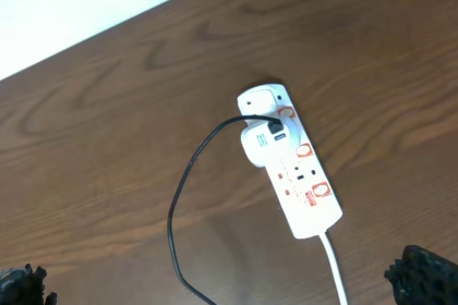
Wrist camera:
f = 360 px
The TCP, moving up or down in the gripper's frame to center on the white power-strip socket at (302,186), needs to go 14.7 centimetres down.
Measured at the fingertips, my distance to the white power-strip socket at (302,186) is 37.2 centimetres.
